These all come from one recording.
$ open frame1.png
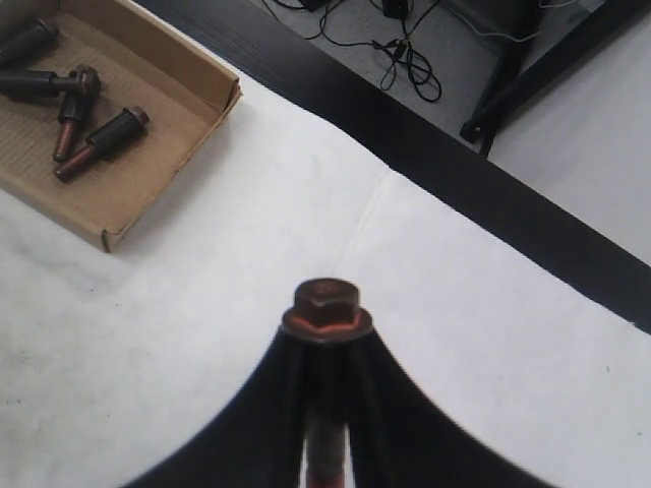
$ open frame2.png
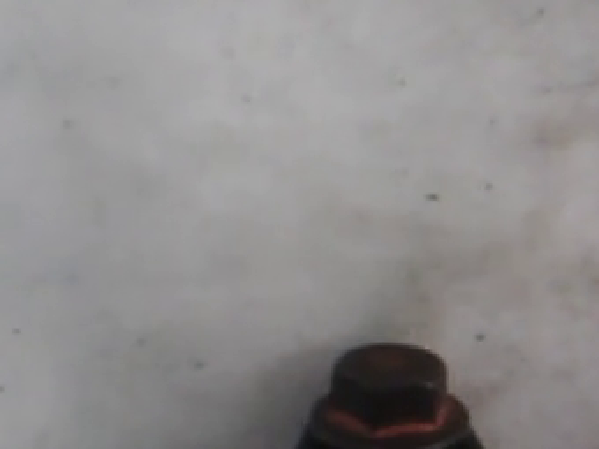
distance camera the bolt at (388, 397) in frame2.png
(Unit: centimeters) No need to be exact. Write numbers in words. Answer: eleven centimetres
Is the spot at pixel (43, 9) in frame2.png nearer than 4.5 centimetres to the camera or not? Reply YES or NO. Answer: NO
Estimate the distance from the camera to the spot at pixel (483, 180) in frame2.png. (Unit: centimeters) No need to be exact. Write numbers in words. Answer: twelve centimetres
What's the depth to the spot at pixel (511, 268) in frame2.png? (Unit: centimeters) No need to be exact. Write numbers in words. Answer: twelve centimetres
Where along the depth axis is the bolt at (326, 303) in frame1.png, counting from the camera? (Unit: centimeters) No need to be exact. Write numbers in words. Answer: eleven centimetres
